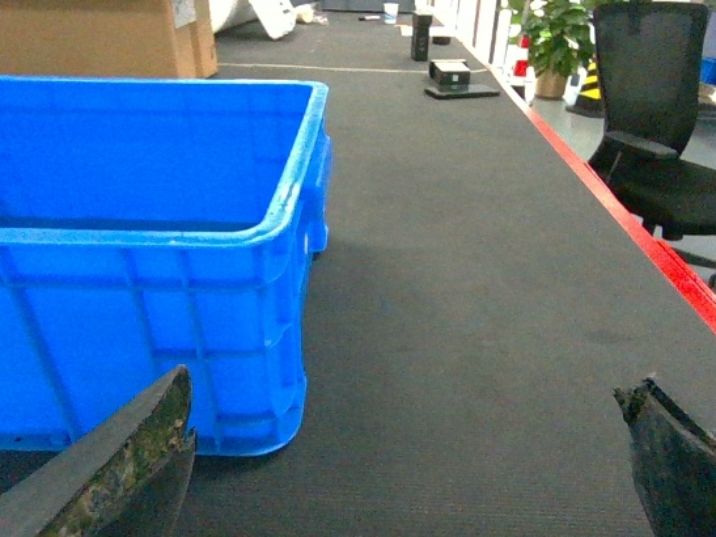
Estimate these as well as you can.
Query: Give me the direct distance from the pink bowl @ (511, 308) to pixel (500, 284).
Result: No pink bowl in view, so I can't say.
Query: What is the distance between the camera and pixel (254, 389)?
Result: Approximately 315 mm
Query: How far away from the viewer does pixel (376, 123) sit?
Result: Approximately 978 mm
